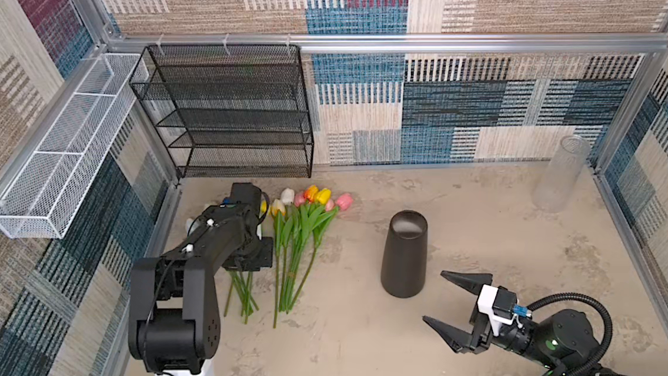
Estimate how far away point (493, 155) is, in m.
1.280
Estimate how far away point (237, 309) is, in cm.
96.8
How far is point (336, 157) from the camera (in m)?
1.255
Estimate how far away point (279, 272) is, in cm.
102.3
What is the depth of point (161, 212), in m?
1.204
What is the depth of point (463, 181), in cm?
121.4
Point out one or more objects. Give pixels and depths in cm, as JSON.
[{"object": "pink tulip", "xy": [344, 202], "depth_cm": 112.8}, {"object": "black wire mesh shelf", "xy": [220, 117], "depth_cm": 113.9}]
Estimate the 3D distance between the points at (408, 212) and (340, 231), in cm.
28.5
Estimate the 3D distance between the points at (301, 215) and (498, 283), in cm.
48.5
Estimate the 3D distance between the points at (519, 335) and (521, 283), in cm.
36.2
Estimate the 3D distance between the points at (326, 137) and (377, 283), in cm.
43.1
